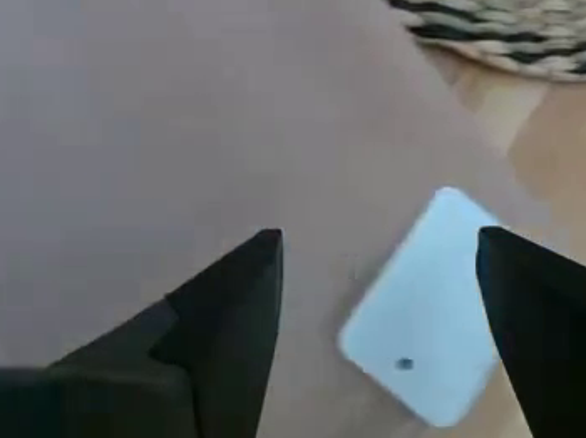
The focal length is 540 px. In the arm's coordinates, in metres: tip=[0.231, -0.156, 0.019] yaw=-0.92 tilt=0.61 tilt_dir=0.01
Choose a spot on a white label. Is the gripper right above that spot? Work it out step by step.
White label: pixel (421, 328)
Spot straight below the gripper: (330, 247)
Offset right in the picture ~ 0.025 m
Offset up in the picture ~ -0.022 m
Picture right, in the arm's axes = (cos(yaw), sin(yaw)) = (cos(-0.92), sin(-0.92)) = (0.606, -0.796)
Picture up, in the arm's axes = (-sin(yaw), cos(yaw)) = (0.796, 0.606)
Move = offset right * picture right + offset up * picture up = 0.025 * (0.606, -0.796) + (-0.022) * (0.796, 0.606) = (-0.002, -0.033) m
New position = tip + move = (0.231, -0.156) + (-0.002, -0.033) = (0.229, -0.189) m
Distance to move = sqrt((-0.002)**2 + (-0.033)**2) = 0.033 m
Lined up (within 0.02 m)? 0.033 >= 0.02, so no
